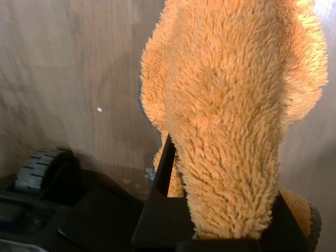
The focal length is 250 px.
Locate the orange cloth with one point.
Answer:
(231, 105)

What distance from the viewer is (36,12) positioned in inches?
17.51

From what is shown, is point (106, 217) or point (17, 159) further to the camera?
point (17, 159)

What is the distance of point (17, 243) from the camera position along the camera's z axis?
0.36 m

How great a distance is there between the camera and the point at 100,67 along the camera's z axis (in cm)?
47.0

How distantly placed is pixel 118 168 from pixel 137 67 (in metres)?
0.25

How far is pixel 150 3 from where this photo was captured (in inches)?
15.76

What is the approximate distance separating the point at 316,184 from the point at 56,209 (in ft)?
1.68

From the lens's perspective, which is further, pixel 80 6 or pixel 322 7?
pixel 80 6

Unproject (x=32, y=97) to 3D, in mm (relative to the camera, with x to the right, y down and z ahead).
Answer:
(-281, -59, 532)

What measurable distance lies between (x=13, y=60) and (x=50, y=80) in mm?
78

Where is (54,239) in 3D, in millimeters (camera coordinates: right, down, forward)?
(-165, 165, 370)

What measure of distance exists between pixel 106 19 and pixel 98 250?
14.91 inches

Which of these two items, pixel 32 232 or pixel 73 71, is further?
pixel 73 71

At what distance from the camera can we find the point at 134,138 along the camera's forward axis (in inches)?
20.98

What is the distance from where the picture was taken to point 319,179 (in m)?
0.50

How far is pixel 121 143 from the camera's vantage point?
54.6 cm

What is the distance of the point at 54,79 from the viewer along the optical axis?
0.50 meters
